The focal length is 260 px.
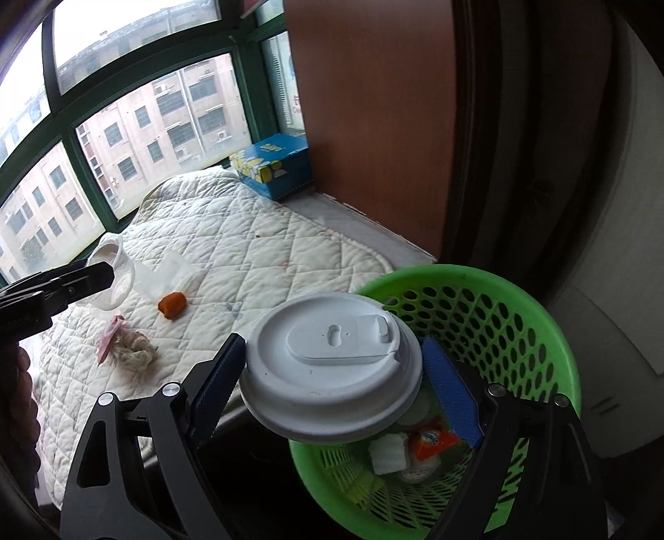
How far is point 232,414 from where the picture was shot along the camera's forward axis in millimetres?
228

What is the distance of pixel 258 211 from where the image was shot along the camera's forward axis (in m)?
0.490

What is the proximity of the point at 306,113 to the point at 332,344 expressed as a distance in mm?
409

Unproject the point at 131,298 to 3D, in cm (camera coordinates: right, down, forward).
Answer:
(-38.7, 5.7, 37.4)

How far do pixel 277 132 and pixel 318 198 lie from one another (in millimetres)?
484

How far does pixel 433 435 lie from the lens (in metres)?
0.269

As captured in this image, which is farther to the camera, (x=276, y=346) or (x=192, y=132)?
(x=192, y=132)

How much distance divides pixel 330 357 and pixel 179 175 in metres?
0.834

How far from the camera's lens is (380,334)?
109 millimetres

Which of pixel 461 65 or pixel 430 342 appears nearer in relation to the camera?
pixel 430 342

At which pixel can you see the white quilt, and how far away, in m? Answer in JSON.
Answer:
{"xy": [257, 258], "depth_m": 0.387}

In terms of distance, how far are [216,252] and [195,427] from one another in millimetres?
403

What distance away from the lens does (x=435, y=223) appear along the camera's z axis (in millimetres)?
305

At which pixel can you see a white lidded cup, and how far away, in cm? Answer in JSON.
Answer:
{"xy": [332, 366], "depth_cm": 10.3}

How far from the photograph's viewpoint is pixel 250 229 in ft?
1.483

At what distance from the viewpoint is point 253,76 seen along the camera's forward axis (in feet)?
2.060

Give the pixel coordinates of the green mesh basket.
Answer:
(519, 316)

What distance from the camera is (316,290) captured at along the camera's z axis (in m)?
0.321

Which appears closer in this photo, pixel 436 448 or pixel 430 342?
pixel 430 342

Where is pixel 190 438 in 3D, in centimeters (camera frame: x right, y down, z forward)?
(-4.3, 5.1, 5.6)

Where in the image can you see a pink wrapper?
(109, 338)
